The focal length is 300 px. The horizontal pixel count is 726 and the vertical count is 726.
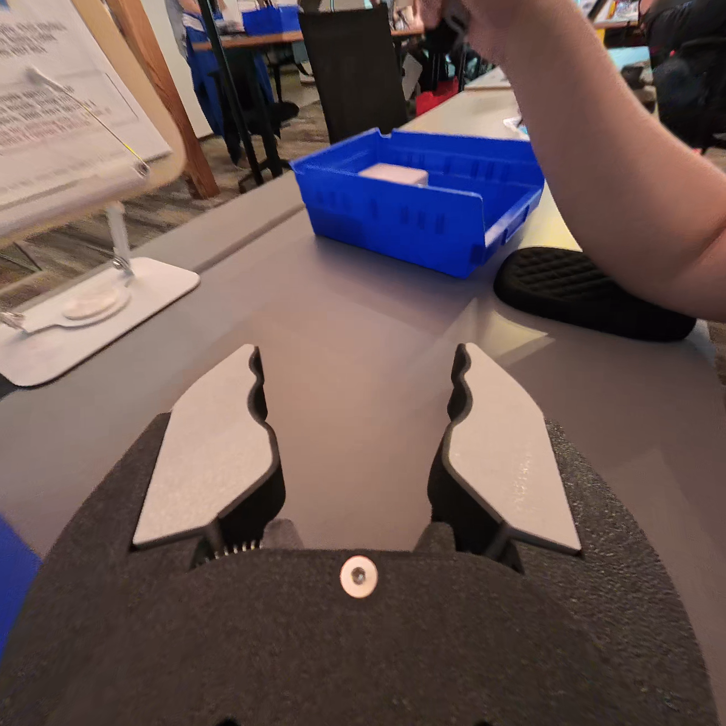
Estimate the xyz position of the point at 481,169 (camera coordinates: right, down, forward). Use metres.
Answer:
(0.182, -0.295, 0.465)

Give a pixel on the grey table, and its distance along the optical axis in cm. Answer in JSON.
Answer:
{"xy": [353, 326], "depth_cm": 33.9}

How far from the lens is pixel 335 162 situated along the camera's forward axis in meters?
0.486

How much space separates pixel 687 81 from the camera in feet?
4.412

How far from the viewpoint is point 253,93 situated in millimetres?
2122

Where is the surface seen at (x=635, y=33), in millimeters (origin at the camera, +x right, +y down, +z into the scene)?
(2268, -2750, 2539)

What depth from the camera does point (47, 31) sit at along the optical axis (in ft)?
0.870

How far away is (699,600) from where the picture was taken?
16.4cm

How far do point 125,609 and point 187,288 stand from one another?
43.4 centimetres

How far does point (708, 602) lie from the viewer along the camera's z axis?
0.536ft

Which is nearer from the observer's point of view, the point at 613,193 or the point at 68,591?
the point at 68,591

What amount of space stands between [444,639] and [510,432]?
0.053 metres

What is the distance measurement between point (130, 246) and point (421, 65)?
4529mm

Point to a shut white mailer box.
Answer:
(393, 174)

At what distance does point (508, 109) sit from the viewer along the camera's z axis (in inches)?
45.36

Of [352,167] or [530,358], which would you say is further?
[352,167]

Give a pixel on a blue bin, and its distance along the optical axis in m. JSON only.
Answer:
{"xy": [424, 220], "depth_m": 0.354}

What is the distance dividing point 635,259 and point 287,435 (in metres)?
0.337

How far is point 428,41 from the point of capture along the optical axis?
0.293m

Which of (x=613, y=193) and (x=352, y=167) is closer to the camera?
(x=613, y=193)
